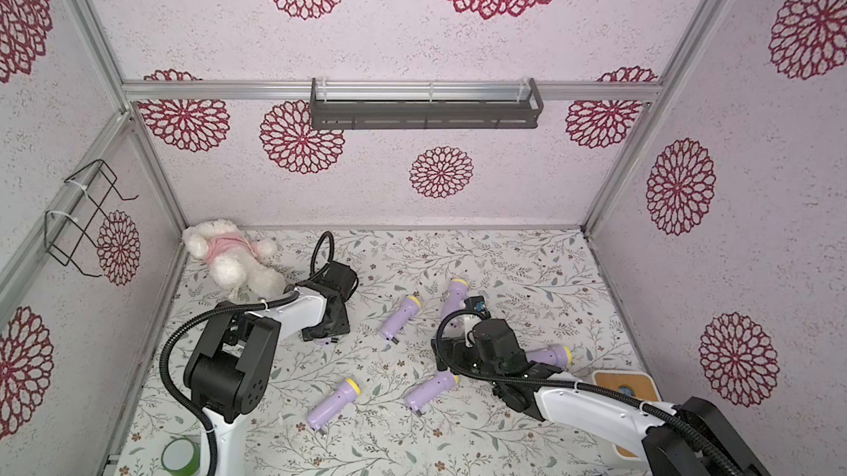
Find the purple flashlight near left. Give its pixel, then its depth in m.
(349, 390), 0.889 m
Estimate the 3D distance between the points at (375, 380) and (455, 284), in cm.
31.9
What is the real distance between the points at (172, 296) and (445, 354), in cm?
72.1
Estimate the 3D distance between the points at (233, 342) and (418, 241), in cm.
71.7
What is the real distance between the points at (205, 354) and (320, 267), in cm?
61.1
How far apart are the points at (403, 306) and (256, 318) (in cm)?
51.5
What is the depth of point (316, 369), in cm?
95.9
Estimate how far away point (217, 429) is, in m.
0.571
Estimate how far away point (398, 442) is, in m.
0.857
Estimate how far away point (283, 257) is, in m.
1.175
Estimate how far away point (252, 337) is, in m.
0.550
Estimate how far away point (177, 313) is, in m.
1.055
